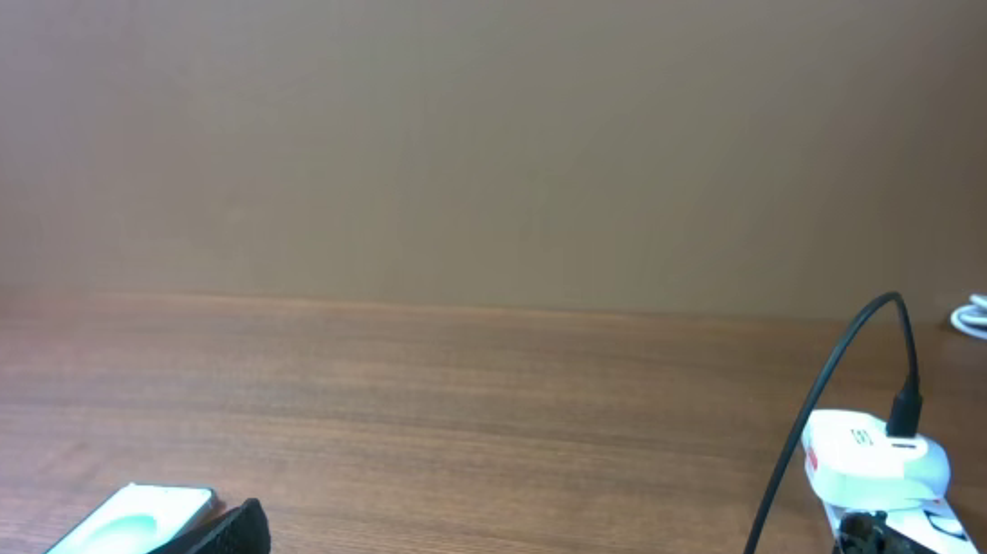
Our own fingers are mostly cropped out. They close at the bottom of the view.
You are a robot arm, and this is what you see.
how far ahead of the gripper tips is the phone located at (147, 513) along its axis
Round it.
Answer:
20 centimetres
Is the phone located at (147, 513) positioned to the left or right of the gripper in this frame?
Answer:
Left
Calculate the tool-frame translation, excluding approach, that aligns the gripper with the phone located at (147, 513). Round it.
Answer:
25 centimetres to the left, 18 centimetres down
